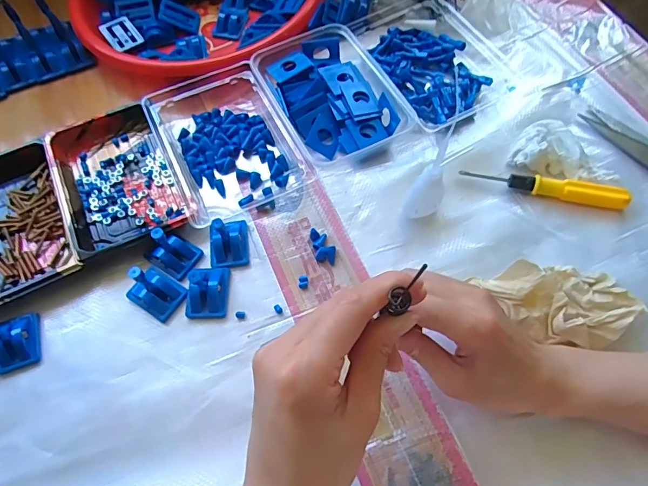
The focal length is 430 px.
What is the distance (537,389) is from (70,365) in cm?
35.2

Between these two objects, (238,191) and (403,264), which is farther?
(238,191)

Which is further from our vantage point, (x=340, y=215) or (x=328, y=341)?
(x=340, y=215)

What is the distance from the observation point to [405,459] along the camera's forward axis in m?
0.307

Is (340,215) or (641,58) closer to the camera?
(340,215)

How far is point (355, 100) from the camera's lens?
1.453 feet

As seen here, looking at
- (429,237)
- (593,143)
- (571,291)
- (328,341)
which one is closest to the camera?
(328,341)

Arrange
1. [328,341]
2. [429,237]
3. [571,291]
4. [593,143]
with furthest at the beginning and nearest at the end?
1. [593,143]
2. [429,237]
3. [571,291]
4. [328,341]

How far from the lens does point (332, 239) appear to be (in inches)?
15.48

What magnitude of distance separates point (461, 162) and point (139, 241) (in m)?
0.311

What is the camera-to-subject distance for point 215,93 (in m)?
0.483

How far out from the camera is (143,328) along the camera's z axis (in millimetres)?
364

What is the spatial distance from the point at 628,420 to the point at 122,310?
392 millimetres

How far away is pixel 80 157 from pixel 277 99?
0.214 meters

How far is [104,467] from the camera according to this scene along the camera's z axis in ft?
1.045

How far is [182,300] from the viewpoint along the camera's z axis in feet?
1.222

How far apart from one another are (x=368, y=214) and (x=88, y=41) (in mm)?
379

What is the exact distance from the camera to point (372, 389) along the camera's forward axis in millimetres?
217

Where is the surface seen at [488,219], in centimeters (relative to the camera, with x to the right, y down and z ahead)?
(15.0, -2.1, 39.5)

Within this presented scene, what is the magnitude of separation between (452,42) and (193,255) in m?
0.358

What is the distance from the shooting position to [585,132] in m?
0.434

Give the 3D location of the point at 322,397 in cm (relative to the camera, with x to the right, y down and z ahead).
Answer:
(-0.1, 6.9, 19.2)

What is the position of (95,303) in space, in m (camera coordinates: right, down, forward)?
(-0.198, 0.053, 0.376)
